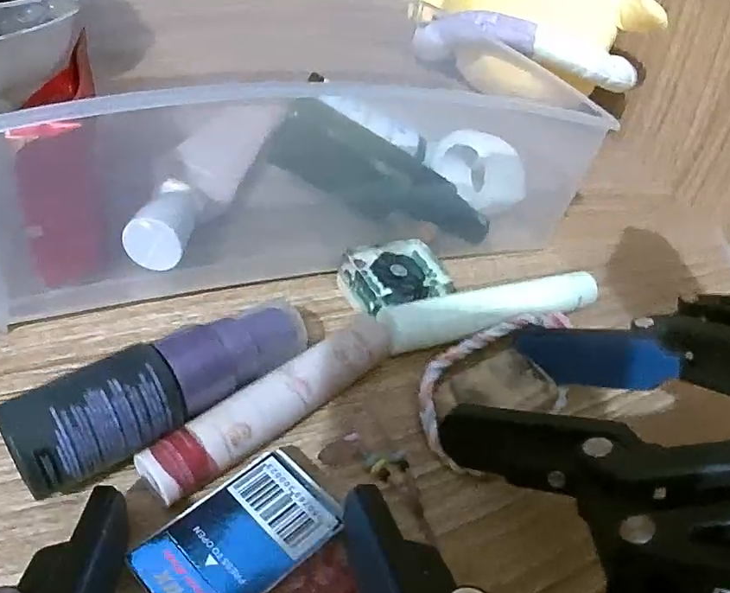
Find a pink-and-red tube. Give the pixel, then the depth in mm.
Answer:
(273, 412), 134 mm

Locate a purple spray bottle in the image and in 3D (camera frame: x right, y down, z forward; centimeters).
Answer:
(143, 399), at (-5.1, 2.4, 11.4)

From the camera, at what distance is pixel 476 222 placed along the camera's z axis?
21.4 cm

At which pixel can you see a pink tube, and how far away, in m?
(191, 192), 0.143 m

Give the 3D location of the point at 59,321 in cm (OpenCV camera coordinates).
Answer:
(-9.9, 0.6, 15.2)

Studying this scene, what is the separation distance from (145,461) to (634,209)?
13.29 inches

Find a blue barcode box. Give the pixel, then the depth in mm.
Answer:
(238, 559), 107 mm

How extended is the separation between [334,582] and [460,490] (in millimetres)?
47

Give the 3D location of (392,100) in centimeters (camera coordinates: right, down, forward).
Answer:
(1.0, -5.7, 15.0)

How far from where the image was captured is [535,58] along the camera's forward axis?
32.6cm

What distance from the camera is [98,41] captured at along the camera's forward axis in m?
0.223

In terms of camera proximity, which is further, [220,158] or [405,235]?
[405,235]

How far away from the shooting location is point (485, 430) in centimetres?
13.4

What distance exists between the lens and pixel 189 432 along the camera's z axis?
4.75 inches

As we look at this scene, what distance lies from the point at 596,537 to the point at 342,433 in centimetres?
7.9

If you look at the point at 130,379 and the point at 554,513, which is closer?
the point at 130,379

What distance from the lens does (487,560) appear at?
13.1 centimetres

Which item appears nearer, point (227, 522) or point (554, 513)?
point (227, 522)

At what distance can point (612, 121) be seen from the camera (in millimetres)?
205

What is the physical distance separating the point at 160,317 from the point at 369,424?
0.076 meters

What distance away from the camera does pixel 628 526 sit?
0.274ft
